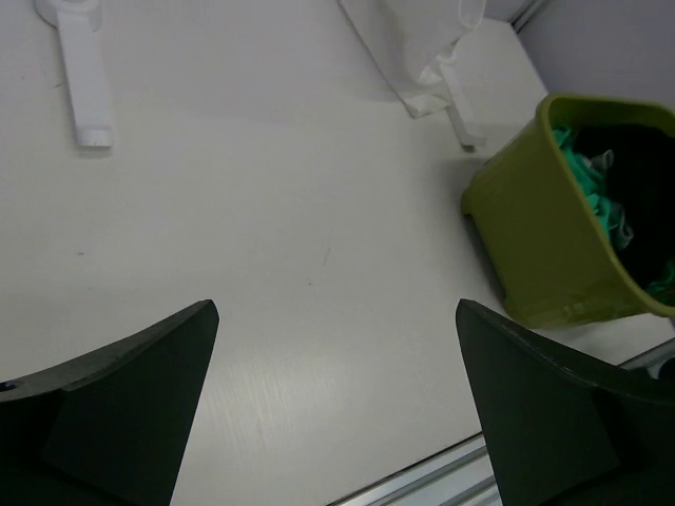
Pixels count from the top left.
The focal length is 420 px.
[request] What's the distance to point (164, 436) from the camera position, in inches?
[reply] 4.2
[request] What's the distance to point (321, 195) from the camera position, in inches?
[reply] 19.1
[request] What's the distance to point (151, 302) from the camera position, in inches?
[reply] 14.3
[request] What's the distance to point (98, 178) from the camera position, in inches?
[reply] 15.1
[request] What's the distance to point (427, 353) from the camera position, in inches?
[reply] 18.2
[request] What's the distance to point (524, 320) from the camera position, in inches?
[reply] 20.7
